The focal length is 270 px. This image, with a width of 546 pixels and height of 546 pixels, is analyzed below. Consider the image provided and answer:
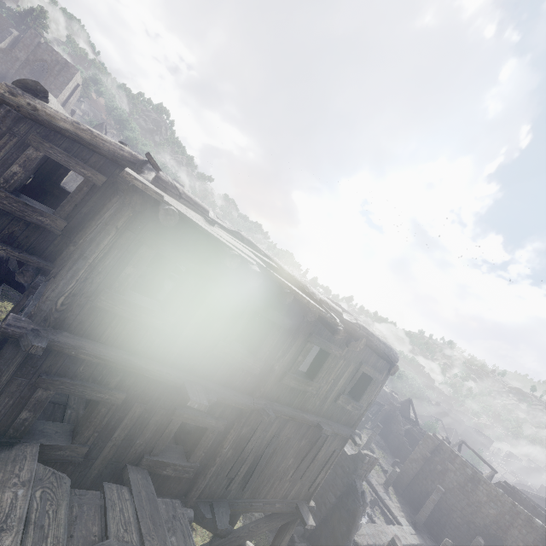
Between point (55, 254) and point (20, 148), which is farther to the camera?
point (55, 254)

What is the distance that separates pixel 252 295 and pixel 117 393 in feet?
9.93

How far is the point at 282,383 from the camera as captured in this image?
6.80 meters

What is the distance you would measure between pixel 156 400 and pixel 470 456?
76.7 m

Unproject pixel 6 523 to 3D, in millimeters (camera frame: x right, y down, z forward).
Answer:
(-3056, 2870, 3129)

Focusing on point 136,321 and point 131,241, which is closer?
point 131,241

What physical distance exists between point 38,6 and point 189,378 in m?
110

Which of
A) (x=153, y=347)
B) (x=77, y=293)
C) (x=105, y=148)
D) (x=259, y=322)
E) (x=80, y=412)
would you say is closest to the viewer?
(x=77, y=293)

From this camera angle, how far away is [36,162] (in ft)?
17.1

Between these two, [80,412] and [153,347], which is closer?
[153,347]

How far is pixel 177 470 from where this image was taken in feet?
19.5

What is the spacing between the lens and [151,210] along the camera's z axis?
438cm

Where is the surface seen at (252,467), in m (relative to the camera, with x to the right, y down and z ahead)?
(-0.55, 5.08, 7.15)

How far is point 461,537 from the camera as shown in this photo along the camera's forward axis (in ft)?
76.3

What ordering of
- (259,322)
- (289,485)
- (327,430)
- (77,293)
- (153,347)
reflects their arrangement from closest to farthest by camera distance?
1. (77,293)
2. (153,347)
3. (327,430)
4. (289,485)
5. (259,322)

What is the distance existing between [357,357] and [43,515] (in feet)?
23.1

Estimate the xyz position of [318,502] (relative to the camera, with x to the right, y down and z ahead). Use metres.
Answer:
(2.29, 11.52, 13.68)

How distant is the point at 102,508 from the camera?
13.4 ft

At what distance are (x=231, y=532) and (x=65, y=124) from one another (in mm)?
10957

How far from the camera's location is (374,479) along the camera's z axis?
26484 millimetres

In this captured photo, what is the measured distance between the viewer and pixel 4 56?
3528 cm

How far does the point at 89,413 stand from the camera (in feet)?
16.0

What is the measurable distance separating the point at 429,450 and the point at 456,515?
4.96 m
